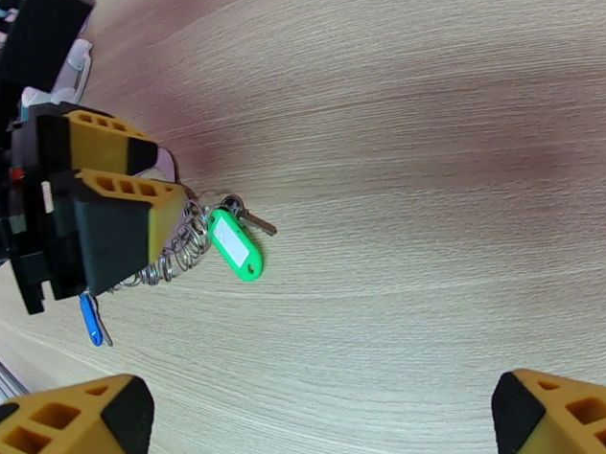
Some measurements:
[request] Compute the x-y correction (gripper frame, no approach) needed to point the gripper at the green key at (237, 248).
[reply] 4.8 cm to the left and 3.9 cm down
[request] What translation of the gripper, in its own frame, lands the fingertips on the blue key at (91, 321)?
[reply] 20.0 cm to the left, 14.3 cm down and 16.0 cm forward
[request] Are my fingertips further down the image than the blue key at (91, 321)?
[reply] yes
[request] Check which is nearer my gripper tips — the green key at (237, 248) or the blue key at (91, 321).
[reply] the green key
